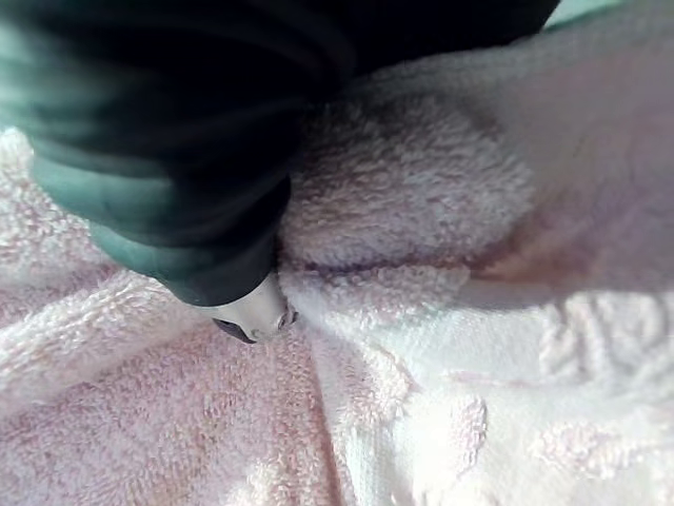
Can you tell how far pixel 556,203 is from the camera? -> 9.3 cm or so.
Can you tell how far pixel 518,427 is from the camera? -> 10.0 cm or so.
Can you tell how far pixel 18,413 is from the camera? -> 9.0 cm or so.
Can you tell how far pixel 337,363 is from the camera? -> 10.3 cm or so.
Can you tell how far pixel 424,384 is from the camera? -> 9.8 cm or so.
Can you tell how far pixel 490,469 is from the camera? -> 10.2 cm or so.
